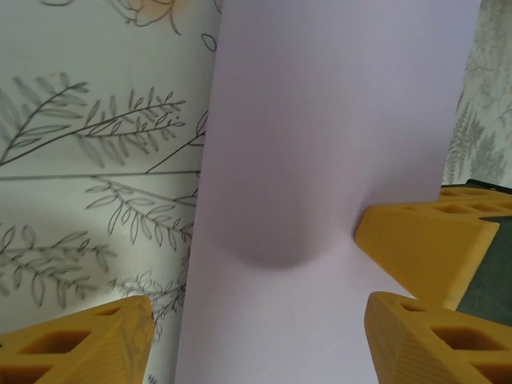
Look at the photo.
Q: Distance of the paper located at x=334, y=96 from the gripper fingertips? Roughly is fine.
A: Distance is 7 cm.
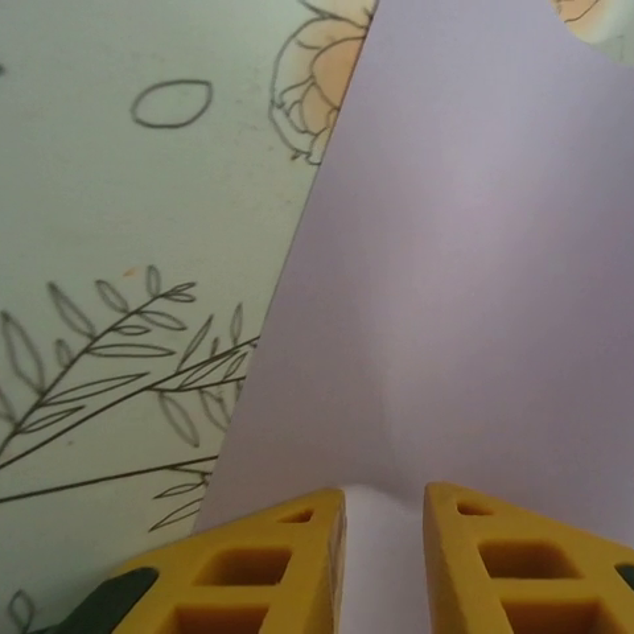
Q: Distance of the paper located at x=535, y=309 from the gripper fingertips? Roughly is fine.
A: Distance is 5 cm.
